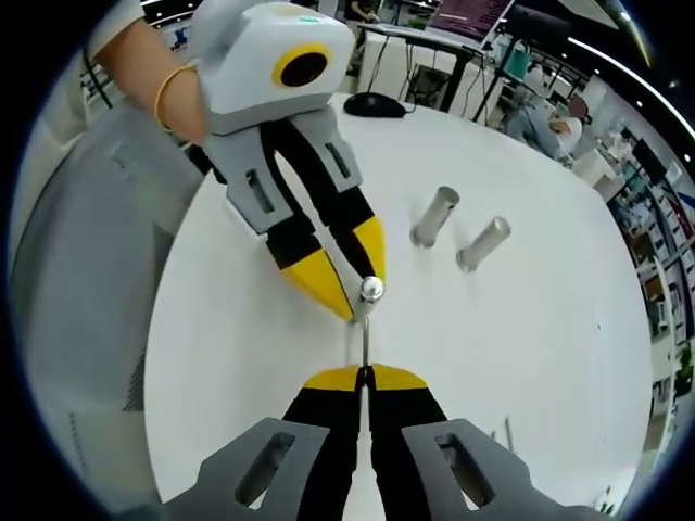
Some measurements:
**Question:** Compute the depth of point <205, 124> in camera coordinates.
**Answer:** The camera is 8.3 centimeters from point <205, 124>.

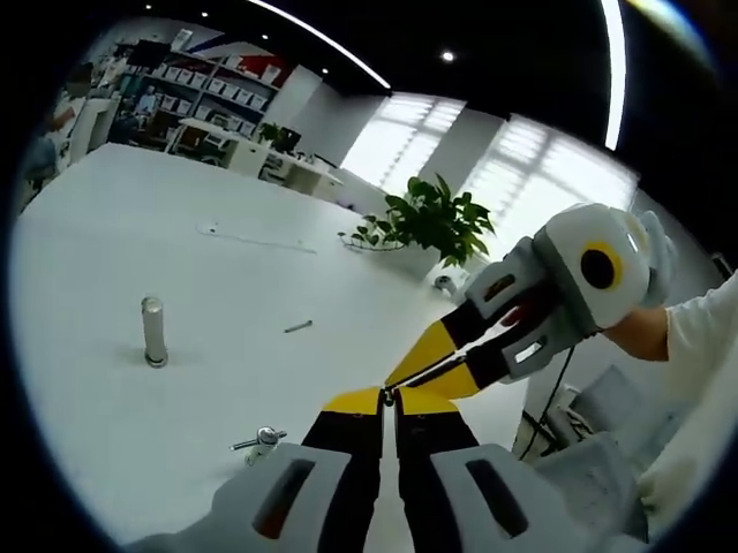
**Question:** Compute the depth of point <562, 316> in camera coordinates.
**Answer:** The camera is 12.7 centimeters from point <562, 316>.

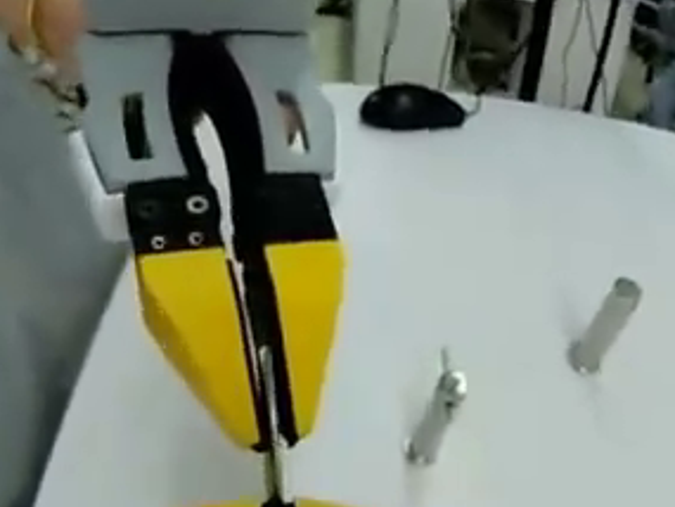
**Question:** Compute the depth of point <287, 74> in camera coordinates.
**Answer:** The camera is 15.2 centimeters from point <287, 74>.

